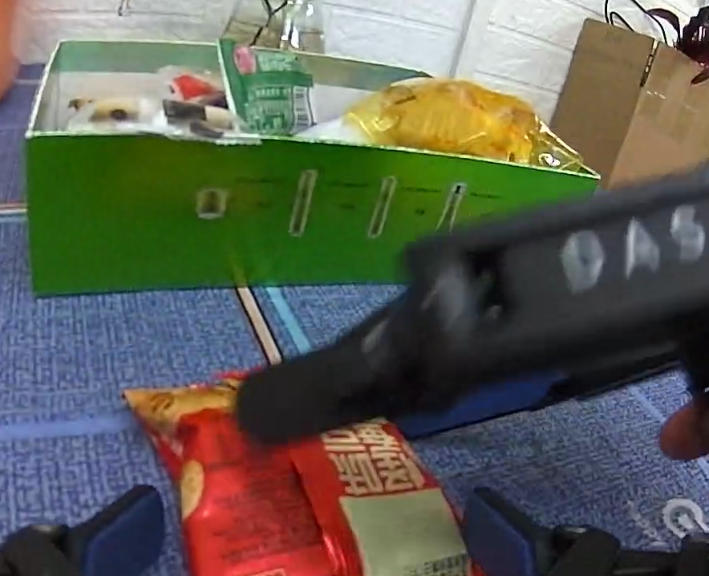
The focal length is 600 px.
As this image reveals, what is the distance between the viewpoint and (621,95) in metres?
0.76

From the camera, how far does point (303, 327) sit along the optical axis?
0.24 metres

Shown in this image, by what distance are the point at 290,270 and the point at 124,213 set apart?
0.249 feet

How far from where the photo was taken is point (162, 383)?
0.19 meters

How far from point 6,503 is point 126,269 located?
0.360 feet

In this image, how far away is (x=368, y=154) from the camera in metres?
0.23

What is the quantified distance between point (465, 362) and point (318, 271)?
181 mm

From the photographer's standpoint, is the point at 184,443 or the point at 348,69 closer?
the point at 184,443

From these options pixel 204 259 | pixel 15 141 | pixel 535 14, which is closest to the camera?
pixel 204 259

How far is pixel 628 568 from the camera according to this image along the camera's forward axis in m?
0.08

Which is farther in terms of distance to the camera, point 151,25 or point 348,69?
point 151,25

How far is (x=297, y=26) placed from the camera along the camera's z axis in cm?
54.8

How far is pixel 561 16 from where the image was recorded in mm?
784

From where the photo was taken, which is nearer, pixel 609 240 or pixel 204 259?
pixel 609 240

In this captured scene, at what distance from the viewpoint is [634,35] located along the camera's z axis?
72.5cm

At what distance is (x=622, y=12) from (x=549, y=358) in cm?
95.4

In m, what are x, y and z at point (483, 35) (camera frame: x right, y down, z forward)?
(0.176, -0.347, 0.756)

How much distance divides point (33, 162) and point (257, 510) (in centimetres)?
14.1

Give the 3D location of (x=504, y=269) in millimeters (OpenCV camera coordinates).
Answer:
(20, -3, 80)

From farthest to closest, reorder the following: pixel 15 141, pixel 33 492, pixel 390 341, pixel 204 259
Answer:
pixel 15 141 > pixel 204 259 > pixel 33 492 > pixel 390 341

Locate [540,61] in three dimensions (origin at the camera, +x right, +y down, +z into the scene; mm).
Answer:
(274, -340, 816)

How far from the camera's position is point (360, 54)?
0.71 meters

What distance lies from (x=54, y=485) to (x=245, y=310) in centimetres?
11.1
